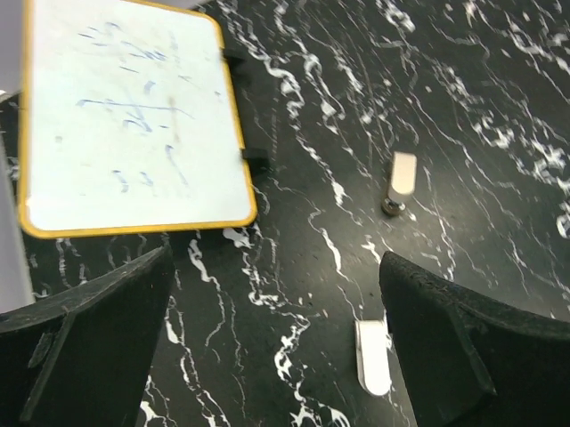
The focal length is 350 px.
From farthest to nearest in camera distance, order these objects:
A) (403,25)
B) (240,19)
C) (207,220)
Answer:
(240,19) > (403,25) > (207,220)

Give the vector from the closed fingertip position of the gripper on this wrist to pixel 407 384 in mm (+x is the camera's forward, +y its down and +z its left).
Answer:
(-32, 38, -45)

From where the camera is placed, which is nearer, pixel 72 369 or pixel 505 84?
pixel 72 369

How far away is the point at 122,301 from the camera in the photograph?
10.4 centimetres

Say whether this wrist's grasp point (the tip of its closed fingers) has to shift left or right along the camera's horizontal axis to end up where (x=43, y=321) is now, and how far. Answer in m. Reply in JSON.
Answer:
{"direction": "left", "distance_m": 0.048}

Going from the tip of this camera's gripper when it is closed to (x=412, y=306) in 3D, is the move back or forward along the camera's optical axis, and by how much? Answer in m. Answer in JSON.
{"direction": "back", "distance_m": 0.038}

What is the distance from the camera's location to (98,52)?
0.37m

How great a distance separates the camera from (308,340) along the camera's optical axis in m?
0.36

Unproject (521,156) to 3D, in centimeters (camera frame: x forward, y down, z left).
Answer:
(37.8, -6.5, -26.6)

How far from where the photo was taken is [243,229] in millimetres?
401

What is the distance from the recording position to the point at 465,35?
1.412 ft

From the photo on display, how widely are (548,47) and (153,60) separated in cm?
46.3

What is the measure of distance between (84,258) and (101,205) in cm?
14.7

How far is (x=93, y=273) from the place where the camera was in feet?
1.35

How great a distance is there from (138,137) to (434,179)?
0.32 m

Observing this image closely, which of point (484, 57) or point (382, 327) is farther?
point (484, 57)

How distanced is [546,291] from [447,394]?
0.33 meters

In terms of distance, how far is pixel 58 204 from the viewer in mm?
296

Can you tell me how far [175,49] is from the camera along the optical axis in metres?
0.42

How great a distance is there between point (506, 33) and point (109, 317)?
526 mm

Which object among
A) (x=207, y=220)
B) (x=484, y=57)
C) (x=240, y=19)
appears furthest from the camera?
(x=240, y=19)

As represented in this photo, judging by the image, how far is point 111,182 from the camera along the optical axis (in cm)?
32.3

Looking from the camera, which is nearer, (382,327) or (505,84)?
(382,327)

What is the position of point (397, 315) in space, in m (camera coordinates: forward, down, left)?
(0.126, 0.036, -0.043)

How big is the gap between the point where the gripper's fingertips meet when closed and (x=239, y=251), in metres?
0.25

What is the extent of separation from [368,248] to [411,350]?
267 millimetres

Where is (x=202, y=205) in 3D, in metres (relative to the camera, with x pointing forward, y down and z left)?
(0.354, -0.011, 0.077)
